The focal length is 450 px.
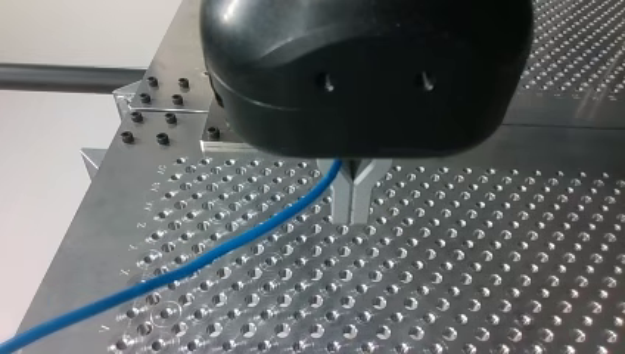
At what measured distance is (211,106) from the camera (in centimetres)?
41.6

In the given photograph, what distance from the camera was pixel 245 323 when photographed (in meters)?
0.267

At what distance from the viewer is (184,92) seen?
440 millimetres

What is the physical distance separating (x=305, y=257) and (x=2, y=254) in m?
0.221

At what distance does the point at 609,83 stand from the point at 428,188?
298 mm

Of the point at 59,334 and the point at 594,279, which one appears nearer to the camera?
the point at 59,334

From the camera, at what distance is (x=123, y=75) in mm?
508

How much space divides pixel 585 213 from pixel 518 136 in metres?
0.099

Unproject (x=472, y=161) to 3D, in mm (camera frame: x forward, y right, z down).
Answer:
(388, 134, -25)

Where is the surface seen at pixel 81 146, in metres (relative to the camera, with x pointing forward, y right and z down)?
(0.426, -0.223, -0.042)

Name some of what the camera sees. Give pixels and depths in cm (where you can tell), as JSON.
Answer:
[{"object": "worktop", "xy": [479, 258], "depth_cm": 31.3}, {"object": "blue cable", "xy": [221, 250]}]

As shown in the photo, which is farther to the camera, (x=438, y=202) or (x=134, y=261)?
(x=438, y=202)

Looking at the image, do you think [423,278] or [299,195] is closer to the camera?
[423,278]

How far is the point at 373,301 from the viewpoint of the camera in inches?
11.21

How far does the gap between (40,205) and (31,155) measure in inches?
2.97

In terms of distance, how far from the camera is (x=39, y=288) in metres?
0.277

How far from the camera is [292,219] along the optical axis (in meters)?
0.329

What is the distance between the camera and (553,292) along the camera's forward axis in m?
0.296
